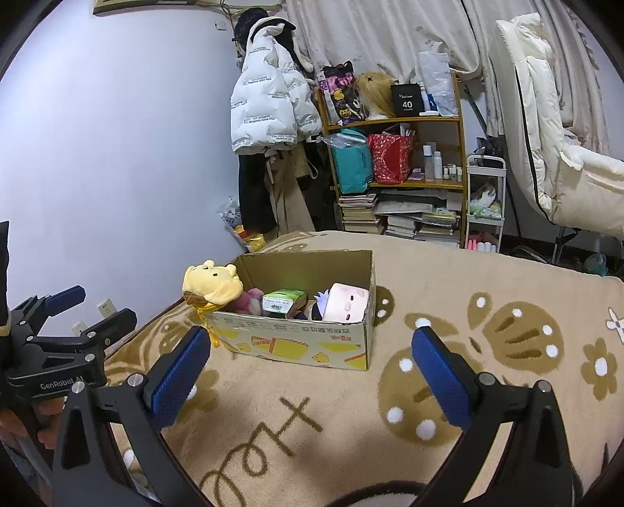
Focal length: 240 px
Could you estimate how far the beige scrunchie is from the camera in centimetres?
not in the image
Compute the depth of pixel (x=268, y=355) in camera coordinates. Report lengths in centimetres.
34.7
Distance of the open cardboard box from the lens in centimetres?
30.2
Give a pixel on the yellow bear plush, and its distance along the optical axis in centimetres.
(x=213, y=283), 30.5 centimetres
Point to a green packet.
(x=285, y=300)
